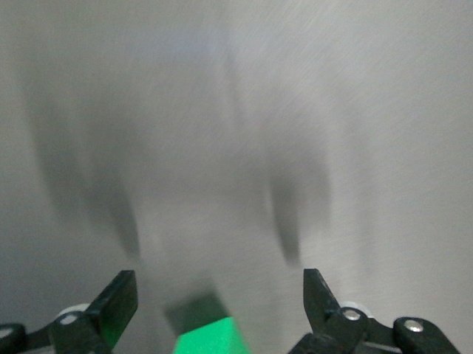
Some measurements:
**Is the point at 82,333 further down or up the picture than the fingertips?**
down

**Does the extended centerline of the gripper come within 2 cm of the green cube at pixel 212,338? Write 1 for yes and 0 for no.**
0

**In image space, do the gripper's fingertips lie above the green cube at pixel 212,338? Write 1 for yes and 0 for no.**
1

